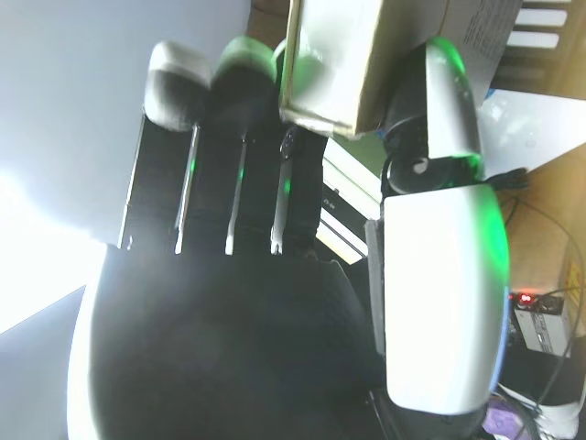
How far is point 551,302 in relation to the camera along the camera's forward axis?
0.715 meters

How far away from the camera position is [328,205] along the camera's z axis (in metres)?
0.471

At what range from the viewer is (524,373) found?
0.880 meters

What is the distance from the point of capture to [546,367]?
2.716 ft

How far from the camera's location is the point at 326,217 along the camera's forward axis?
1.603ft

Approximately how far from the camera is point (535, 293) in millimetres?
734

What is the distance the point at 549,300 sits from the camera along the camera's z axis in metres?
0.717
